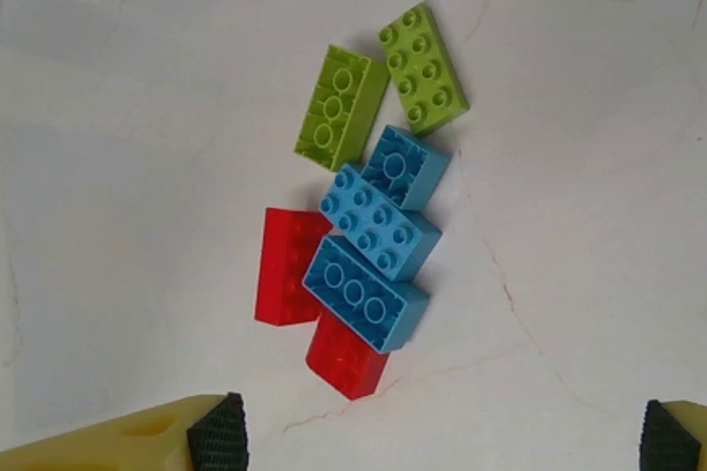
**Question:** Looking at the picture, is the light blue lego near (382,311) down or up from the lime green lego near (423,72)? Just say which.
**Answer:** Down.

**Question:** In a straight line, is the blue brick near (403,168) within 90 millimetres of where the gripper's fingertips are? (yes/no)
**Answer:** No.

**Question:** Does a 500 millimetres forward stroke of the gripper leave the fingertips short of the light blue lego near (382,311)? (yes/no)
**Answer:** No.

